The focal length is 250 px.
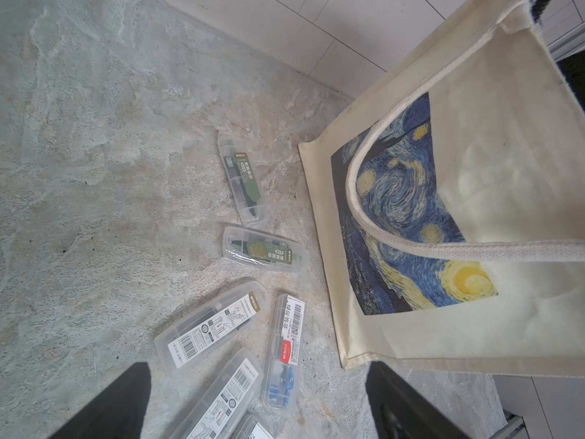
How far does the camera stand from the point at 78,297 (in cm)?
20.2

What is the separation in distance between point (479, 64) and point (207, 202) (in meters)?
0.30

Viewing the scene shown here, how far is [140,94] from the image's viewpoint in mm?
302

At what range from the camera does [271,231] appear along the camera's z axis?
0.36m

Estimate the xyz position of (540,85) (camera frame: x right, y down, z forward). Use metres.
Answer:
(0.166, -0.085, 0.195)

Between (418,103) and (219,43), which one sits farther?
(219,43)

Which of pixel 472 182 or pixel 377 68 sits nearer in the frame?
pixel 472 182

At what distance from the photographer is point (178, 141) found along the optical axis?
1.029 ft

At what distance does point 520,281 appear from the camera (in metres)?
0.22

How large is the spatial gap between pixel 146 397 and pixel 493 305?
0.903 feet

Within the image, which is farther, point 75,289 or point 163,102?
point 163,102

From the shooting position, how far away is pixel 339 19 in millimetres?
490

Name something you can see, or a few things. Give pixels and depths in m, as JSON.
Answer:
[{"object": "cream canvas bag", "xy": [490, 190], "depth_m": 0.214}]

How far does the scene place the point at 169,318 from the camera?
0.24 metres

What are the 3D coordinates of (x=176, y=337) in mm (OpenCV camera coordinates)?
(-119, 113, 233)

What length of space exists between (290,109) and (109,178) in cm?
33.4

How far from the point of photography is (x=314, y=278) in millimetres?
381

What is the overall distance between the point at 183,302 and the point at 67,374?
0.11m
